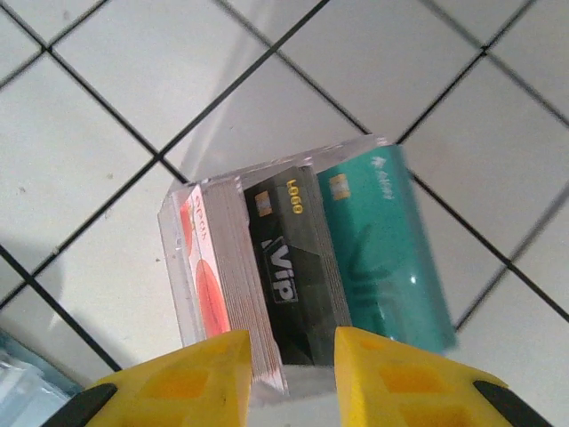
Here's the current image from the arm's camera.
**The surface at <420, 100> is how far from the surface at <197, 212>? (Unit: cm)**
16.0

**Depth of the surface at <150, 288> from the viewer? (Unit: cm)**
20.0

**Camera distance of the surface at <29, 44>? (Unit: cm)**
21.7

